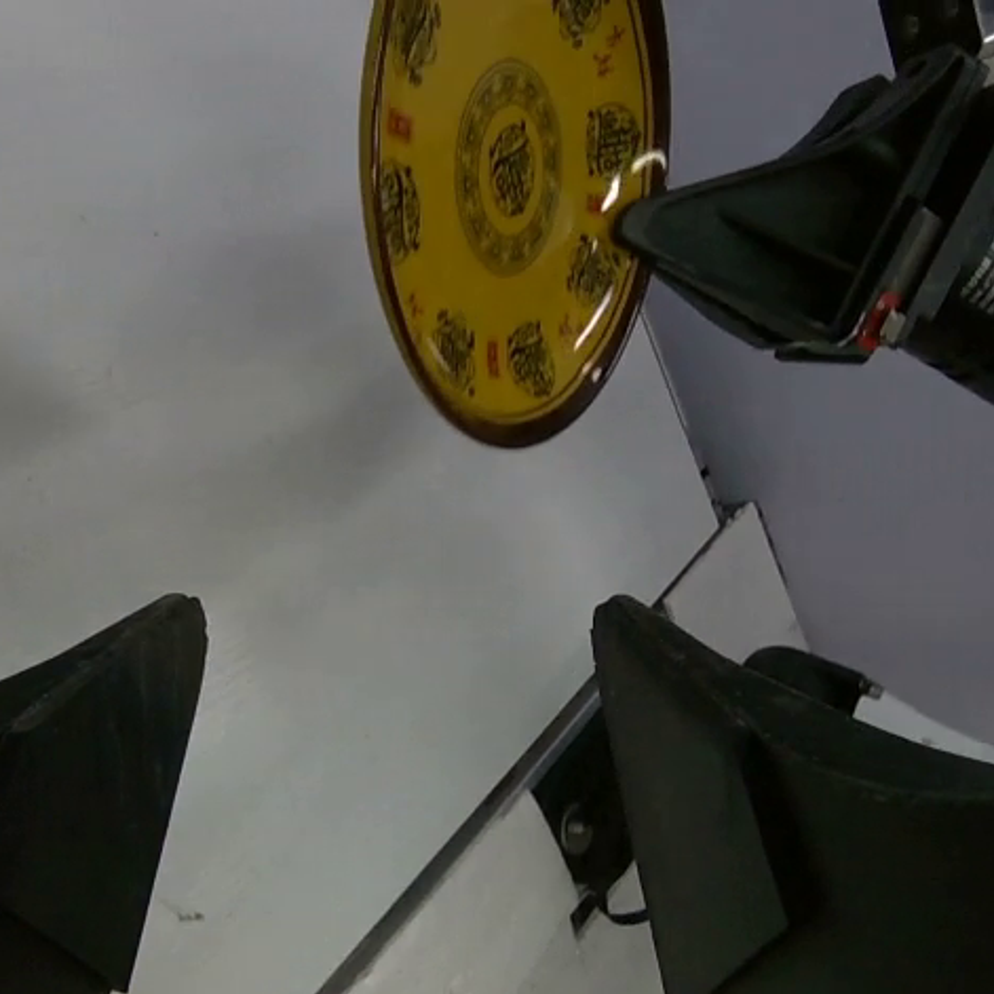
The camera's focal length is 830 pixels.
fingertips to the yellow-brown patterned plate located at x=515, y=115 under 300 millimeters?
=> Yes.
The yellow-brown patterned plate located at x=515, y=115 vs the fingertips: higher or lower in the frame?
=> Higher.
